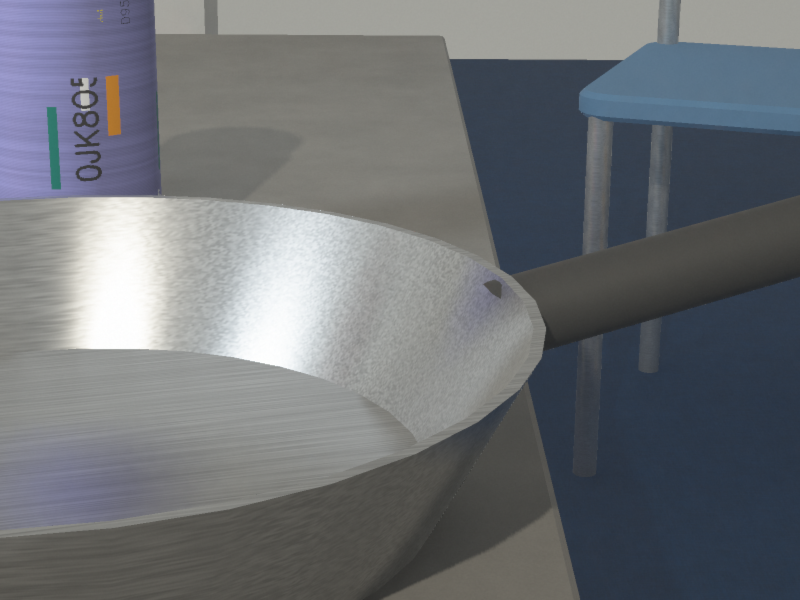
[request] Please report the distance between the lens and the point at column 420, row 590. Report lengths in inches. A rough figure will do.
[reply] 14
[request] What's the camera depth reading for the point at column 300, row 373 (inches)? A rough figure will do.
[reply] 18
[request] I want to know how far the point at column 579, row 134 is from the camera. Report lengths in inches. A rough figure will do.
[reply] 149
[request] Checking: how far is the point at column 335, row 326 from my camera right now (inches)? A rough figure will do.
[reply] 18
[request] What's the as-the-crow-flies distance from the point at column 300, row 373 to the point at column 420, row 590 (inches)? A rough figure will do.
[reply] 5
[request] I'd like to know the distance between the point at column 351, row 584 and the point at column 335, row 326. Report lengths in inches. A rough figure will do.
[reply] 6
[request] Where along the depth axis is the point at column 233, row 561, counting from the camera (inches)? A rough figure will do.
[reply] 12
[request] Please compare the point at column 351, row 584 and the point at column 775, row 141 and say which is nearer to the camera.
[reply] point at column 351, row 584
